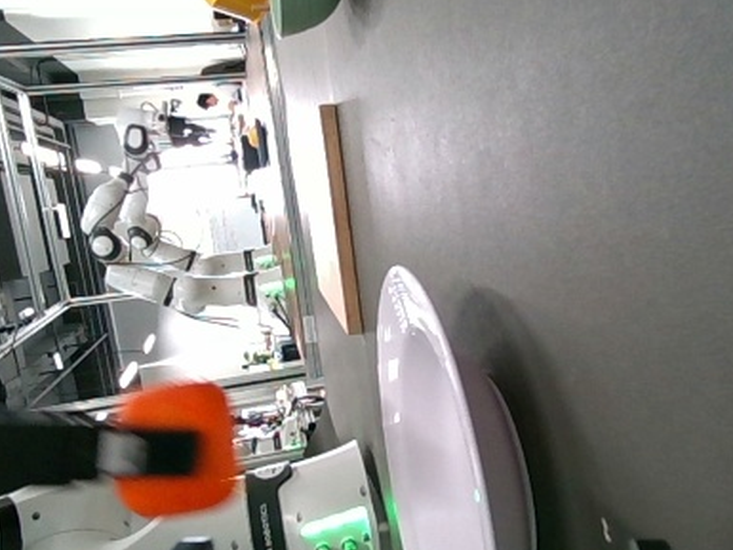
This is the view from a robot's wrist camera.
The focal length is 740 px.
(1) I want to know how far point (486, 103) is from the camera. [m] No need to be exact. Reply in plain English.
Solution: The camera sees point (486, 103) at a depth of 0.29 meters.
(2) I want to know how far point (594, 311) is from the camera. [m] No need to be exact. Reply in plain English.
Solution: The camera sees point (594, 311) at a depth of 0.22 meters.
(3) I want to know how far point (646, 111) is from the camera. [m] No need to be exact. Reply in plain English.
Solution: The camera sees point (646, 111) at a depth of 0.18 meters.
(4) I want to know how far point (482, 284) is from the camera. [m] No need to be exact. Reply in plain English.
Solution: The camera sees point (482, 284) at a depth of 0.33 meters.
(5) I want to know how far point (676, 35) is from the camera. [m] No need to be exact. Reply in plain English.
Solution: The camera sees point (676, 35) at a depth of 0.16 meters.
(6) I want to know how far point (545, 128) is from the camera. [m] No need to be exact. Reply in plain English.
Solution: The camera sees point (545, 128) at a depth of 0.24 meters.
